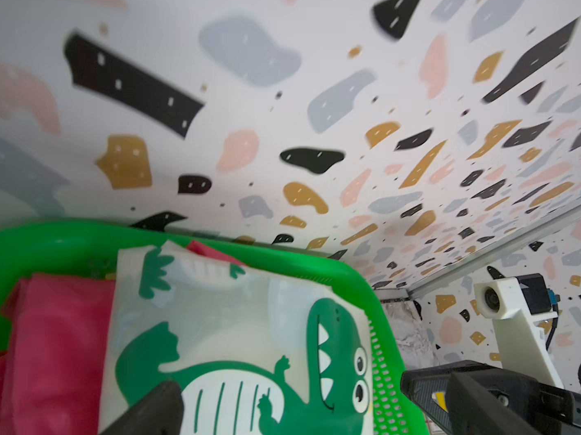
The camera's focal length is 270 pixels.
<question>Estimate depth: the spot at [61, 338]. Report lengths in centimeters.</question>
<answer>Roughly 15.7 centimeters.</answer>
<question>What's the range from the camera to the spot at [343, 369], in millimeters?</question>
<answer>About 214 millimeters.</answer>
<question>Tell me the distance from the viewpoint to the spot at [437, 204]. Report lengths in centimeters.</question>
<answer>It's about 32.3 centimeters away.</answer>
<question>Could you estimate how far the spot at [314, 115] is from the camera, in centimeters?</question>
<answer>It's about 16.7 centimeters away.</answer>
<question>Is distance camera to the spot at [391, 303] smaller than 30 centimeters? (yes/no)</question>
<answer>no</answer>
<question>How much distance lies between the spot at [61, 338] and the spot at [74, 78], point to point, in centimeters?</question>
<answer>12.5 centimeters</answer>
